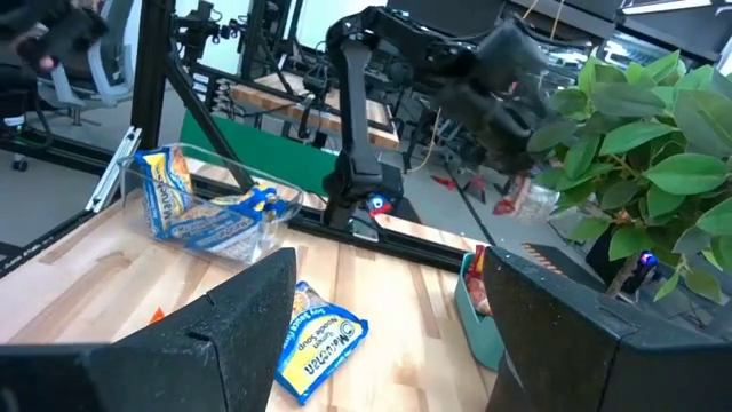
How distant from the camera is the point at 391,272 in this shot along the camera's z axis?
67.6 cm

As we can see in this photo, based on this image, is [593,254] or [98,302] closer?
[98,302]

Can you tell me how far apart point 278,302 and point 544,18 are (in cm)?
468.5

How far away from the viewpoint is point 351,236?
715mm

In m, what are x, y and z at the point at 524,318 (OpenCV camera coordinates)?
(0.037, 0.026, 0.085)

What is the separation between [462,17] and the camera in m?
3.671

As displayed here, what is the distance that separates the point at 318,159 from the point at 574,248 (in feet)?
10.191

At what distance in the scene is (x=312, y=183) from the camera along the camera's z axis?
1706mm

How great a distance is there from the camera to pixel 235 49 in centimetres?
184.1

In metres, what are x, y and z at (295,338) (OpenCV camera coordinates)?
(-0.077, 0.152, 0.421)

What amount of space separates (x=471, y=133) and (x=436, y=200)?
3.165m

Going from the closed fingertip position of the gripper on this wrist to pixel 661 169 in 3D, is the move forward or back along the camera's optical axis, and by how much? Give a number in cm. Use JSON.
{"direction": "forward", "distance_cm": 12.6}

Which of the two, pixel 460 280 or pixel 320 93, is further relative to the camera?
pixel 320 93

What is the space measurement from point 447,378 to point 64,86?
91.01 inches

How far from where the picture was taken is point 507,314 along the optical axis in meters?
0.092

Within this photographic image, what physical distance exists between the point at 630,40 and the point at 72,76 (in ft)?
15.876

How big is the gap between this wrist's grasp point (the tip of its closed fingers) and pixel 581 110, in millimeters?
293

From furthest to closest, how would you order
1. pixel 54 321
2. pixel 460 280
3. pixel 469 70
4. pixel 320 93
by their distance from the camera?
1. pixel 320 93
2. pixel 460 280
3. pixel 469 70
4. pixel 54 321

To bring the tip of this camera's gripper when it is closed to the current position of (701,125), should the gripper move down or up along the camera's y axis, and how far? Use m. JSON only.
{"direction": "up", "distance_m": 0.068}

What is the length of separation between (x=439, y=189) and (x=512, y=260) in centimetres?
394.9

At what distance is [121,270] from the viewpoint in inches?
18.51

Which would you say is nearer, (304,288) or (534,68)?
(534,68)

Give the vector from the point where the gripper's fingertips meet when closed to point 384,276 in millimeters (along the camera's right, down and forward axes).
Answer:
(26, 109, 546)

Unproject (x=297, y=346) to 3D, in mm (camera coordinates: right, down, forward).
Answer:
(-73, 159, 415)

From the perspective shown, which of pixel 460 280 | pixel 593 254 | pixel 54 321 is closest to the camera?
pixel 54 321

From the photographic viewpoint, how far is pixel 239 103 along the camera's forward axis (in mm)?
1653

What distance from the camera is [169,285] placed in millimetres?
475
